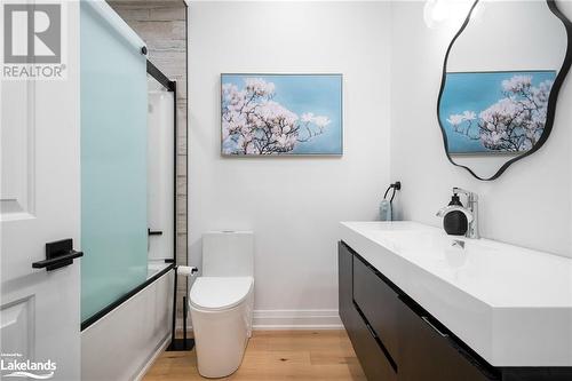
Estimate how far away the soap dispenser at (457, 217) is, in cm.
135.4
